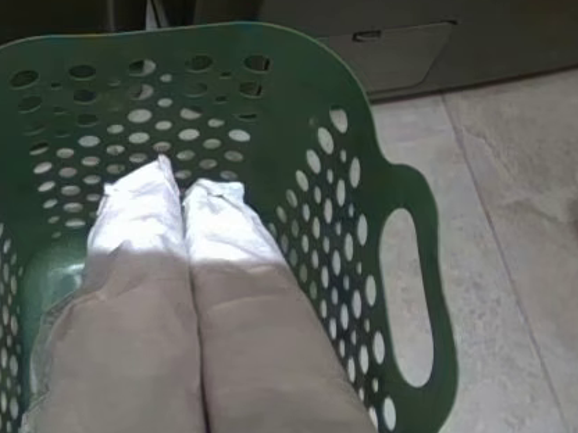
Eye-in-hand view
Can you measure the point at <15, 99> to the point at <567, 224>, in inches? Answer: 21.5in
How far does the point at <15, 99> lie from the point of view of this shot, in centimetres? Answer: 59.1cm
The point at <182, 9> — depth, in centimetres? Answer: 75.1cm
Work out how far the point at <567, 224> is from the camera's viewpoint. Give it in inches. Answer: 35.8in
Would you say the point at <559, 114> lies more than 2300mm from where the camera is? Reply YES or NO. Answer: NO
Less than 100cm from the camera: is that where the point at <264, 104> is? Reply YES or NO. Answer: YES
